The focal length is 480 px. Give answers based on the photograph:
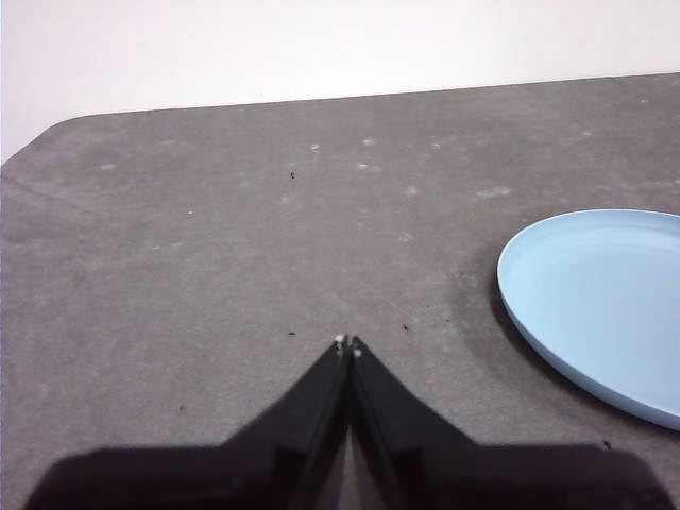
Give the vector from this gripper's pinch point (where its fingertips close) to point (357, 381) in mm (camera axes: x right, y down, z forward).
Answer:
(2, 0, -30)

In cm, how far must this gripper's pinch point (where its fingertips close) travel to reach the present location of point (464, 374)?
16.7

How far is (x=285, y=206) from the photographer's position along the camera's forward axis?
18.07 inches

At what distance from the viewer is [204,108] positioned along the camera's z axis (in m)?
0.732

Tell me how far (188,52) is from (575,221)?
0.587 meters

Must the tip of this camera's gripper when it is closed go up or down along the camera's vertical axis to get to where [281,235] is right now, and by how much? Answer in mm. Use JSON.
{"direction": "up", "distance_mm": 45}

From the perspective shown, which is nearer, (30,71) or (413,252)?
(413,252)

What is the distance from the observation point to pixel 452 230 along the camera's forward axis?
413 millimetres

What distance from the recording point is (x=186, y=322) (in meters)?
0.325

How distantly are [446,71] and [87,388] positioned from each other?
0.673 m

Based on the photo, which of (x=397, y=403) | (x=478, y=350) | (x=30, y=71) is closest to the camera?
(x=397, y=403)

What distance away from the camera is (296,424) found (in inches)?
3.34

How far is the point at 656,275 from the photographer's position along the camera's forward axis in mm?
342

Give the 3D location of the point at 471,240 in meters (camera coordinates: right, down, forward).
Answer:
(0.102, -0.013, 0.399)

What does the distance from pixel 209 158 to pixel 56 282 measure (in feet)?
0.809

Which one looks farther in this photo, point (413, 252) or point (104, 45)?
point (104, 45)

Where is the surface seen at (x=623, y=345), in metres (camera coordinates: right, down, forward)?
(0.164, 0.054, 0.289)

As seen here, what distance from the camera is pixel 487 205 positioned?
0.447m

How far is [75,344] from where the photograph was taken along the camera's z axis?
31.1cm

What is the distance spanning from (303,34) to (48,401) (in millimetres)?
602

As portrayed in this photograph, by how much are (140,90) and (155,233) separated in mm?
398

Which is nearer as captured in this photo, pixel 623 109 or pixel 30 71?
pixel 623 109

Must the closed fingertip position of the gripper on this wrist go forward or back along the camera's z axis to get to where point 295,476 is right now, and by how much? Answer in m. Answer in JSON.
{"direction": "back", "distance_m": 0.065}

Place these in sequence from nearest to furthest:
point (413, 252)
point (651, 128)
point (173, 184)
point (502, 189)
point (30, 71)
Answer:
point (413, 252) < point (502, 189) < point (173, 184) < point (651, 128) < point (30, 71)

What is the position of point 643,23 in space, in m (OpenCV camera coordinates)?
(0.458, -0.361, 0.749)

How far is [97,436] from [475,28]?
720mm

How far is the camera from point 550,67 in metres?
0.772
